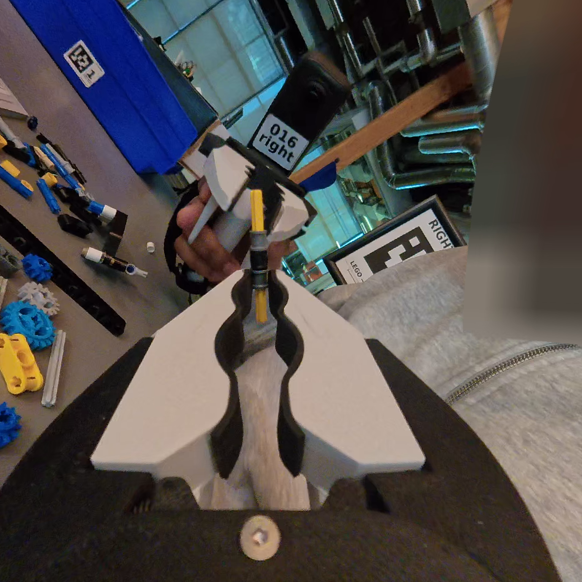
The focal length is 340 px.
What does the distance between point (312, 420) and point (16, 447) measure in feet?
0.330

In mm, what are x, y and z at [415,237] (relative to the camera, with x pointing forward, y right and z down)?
(859, 297, -125)

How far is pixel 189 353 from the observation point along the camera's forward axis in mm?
87

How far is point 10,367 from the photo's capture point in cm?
11.1

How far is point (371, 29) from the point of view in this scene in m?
3.673

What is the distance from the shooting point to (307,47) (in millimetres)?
5176

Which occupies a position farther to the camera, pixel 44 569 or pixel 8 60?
pixel 8 60

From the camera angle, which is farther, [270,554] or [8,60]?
[8,60]

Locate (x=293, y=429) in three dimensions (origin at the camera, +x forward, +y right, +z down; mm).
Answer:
(70, 0, 29)

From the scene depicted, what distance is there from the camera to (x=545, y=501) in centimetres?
16.9

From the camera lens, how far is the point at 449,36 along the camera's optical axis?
2.834 metres

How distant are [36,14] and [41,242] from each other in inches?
15.72

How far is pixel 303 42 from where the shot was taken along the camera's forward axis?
519.9 cm

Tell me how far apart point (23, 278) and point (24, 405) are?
0.065 m

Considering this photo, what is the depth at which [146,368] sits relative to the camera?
81 mm

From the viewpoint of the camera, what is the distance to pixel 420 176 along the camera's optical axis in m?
3.679

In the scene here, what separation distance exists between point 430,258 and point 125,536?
1.244 ft

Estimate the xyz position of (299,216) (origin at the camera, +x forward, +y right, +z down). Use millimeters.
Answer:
(204, 4, -43)

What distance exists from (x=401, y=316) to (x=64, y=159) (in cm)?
31.4

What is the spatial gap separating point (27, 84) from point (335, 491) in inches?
15.58
